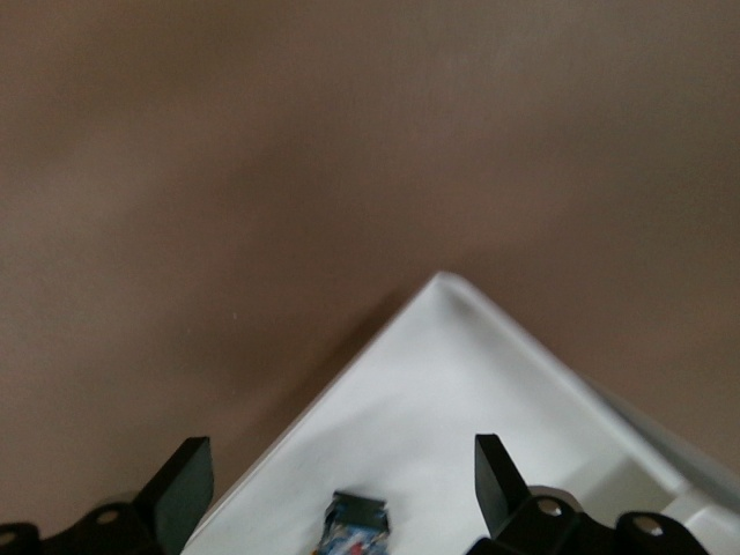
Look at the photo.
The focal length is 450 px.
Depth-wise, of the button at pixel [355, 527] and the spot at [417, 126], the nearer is the button at pixel [355, 527].
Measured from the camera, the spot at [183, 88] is 11.5 in away.
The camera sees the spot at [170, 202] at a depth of 12.0 in.
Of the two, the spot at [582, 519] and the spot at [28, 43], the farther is the spot at [28, 43].
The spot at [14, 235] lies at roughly 11.9 in from the camera.
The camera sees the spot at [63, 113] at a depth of 11.4 in.
